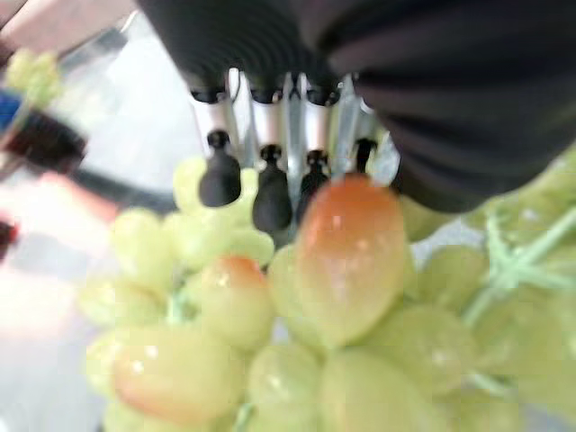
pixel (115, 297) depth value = 8.2 centimeters.
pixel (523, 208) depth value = 9.7 centimeters.
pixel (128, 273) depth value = 9.2 centimeters.
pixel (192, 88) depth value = 8.4 centimeters.
